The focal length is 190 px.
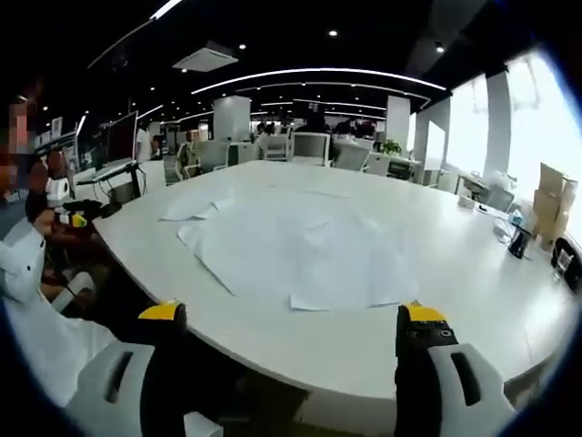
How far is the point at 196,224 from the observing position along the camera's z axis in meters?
0.419

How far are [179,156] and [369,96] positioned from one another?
5780 mm

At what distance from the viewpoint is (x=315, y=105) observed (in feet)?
9.260

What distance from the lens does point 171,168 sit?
89.60 inches

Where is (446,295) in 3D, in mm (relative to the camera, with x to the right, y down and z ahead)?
(255, 122, 221)

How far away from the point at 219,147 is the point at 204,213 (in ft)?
7.771

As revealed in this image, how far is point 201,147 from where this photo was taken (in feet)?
8.364

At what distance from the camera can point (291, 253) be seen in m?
0.333

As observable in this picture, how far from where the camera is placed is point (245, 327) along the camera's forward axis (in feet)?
0.640

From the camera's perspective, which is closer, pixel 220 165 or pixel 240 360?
pixel 240 360

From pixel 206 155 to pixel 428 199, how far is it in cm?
272.1

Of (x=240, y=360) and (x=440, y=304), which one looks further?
(x=440, y=304)

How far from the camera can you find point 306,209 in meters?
0.513

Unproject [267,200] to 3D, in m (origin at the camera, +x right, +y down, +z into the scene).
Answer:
(-0.071, -0.062, 0.573)

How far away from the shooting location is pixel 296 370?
0.490ft

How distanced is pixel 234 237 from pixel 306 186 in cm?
43.3

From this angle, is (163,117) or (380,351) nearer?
(380,351)

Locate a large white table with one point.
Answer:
(456,291)
